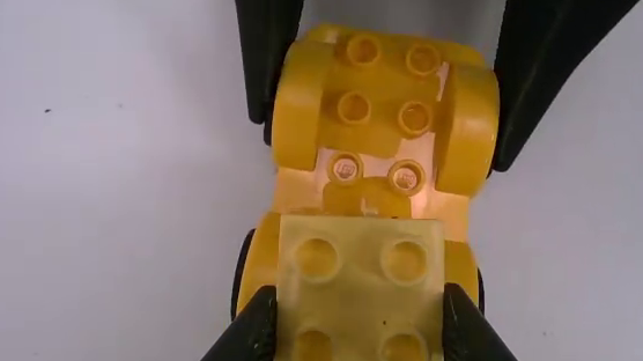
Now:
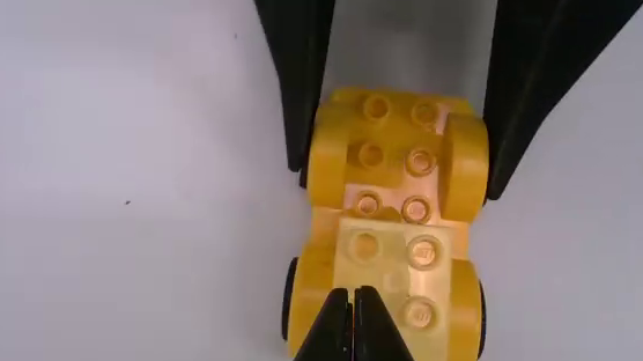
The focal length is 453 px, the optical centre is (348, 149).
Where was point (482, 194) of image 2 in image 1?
moved
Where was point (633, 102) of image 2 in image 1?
out of view
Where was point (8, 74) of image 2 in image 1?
out of view
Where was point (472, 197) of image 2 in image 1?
moved
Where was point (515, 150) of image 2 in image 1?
moved
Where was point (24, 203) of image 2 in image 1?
out of view
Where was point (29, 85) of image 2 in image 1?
out of view
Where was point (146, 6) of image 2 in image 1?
out of view
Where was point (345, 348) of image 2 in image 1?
on the gripper
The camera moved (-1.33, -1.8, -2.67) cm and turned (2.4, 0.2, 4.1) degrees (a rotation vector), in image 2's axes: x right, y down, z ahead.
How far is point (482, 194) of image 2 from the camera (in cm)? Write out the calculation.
In image 1: it moved, so can't triangulate
Depth by eye ≈ 13.7 cm
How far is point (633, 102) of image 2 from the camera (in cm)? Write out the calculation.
In image 1: out of view, so can't triangulate
Depth by eye ≈ 17.4 cm
